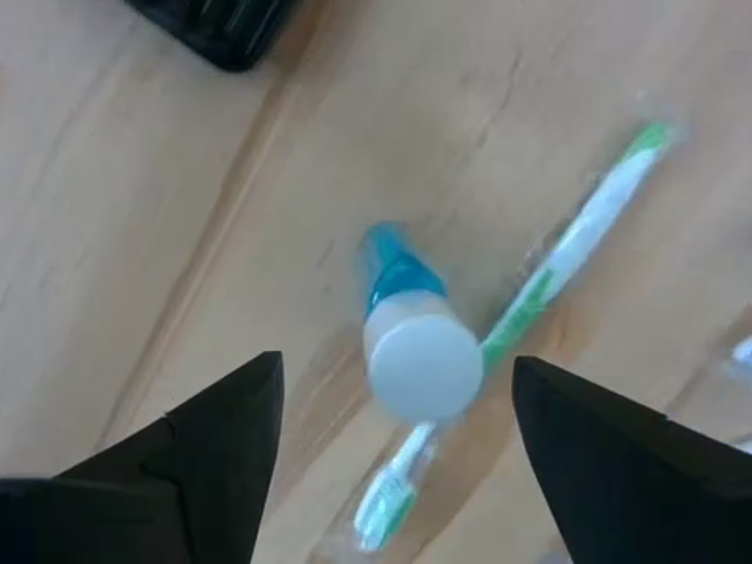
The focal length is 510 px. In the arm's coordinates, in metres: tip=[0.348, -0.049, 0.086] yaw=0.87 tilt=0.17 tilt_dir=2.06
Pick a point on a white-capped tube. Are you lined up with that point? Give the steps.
White-capped tube: at (409, 339)
Where the gripper would land: (400, 375)
Error right in the image ≈ 0.001 m
Error up in the image ≈ 0.010 m
Image right, in the arm's axes = (cos(yaw), sin(yaw)) = (cos(0.87), sin(0.87)) = (0.645, 0.764)
Image up, in the arm's axes = (-sin(yaw), cos(yaw)) = (-0.764, 0.645)
Move = error right × image right + error up × image up = 0.001 × (0.645, 0.764) + 0.010 × (-0.764, 0.645) = (-0.007, 0.007) m
New position = tip + move = (0.348, -0.049) + (-0.007, 0.007) = (0.341, -0.042) m
Distance to move = √((-0.007)² + 0.007²) = 0.010 m
Lined up (within 0.02 m)? 0.010 < 0.02, so yes
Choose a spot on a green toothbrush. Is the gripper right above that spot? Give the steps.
Green toothbrush: at (538, 298)
Where the gripper would land: (400, 375)
Error right in the image ≈ 0.061 m
Error up in the image ≈ 0.000 m
Image right, in the arm's axes = (cos(yaw), sin(yaw)) = (cos(0.87), sin(0.87)) = (0.645, 0.764)
Image up, in the arm's axes = (-sin(yaw), cos(yaw)) = (-0.764, 0.645)
Move = error right × image right + error up × image up = 0.061 × (0.645, 0.764) + 0.000 × (-0.764, 0.645) = (0.039, 0.047) m
New position = tip + move = (0.348, -0.049) + (0.039, 0.047) = (0.387, -0.002) m
Distance to move = √(0.039² + 0.047²) = 0.061 m
Lined up (within 0.02 m)? 0.061 ≥ 0.02, so no
